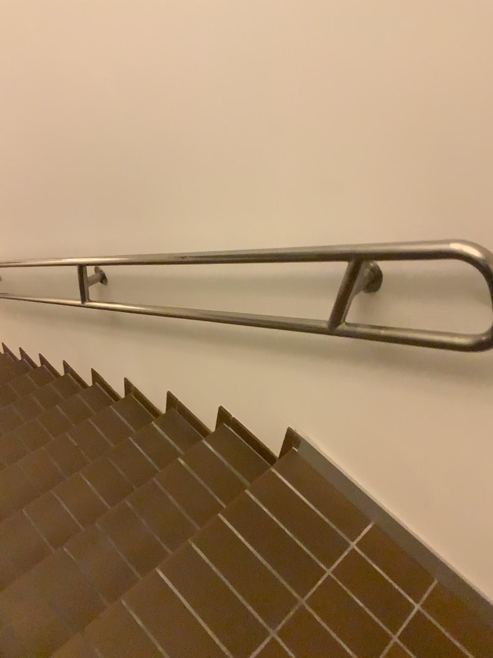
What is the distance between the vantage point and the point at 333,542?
4.71ft

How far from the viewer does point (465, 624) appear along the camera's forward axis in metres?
1.33

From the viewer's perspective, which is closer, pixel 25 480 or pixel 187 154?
pixel 187 154

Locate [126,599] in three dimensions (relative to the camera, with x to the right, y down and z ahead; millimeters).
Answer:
(-281, 649, 1274)

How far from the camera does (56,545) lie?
64.6 inches

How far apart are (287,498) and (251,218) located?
2.54 ft

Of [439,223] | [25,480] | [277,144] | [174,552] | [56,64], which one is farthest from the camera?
[25,480]

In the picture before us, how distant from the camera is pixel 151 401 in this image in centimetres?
226

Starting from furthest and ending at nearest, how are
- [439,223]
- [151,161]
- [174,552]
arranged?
1. [151,161]
2. [174,552]
3. [439,223]

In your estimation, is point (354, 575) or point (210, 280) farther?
point (210, 280)

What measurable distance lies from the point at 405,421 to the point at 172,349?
3.17 feet

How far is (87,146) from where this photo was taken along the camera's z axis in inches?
69.1

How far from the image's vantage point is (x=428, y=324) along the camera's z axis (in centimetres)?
109

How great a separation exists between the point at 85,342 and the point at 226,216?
4.61ft

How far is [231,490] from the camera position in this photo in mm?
1667

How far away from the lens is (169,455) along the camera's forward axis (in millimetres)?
1895

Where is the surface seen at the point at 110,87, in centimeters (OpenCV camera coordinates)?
(-38, -66, 152)

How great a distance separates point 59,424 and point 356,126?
190 centimetres

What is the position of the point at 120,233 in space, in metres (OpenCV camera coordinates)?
(-0.43, -0.30, 1.85)

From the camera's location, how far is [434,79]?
871mm

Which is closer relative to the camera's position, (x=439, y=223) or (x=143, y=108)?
(x=439, y=223)

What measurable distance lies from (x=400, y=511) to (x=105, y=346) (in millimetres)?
1478

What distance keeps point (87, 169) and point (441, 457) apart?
1.40 meters
